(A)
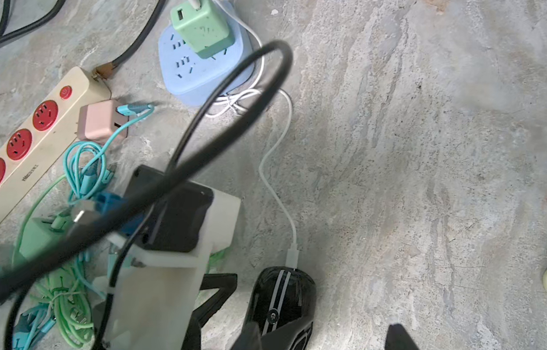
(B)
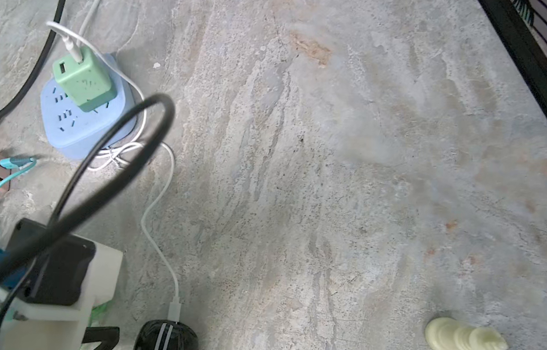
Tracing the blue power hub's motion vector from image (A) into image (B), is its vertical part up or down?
down

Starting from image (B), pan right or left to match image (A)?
left

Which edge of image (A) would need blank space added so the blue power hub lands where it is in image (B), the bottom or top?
top

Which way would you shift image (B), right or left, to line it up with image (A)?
right

